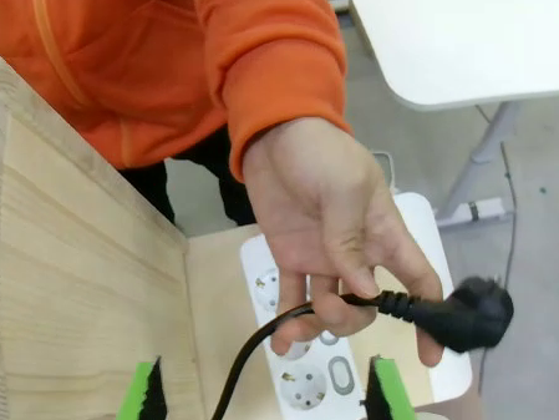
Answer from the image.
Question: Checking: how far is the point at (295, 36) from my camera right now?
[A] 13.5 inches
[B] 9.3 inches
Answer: B

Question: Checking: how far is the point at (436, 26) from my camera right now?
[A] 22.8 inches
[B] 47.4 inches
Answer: A

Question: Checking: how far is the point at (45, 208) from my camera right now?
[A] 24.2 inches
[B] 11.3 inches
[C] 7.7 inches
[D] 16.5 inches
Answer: C

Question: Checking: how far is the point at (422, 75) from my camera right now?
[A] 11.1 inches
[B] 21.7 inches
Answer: B

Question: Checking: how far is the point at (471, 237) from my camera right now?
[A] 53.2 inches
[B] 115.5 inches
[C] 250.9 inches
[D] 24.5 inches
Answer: A

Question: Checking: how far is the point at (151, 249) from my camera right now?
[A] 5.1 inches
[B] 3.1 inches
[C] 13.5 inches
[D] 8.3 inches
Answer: C

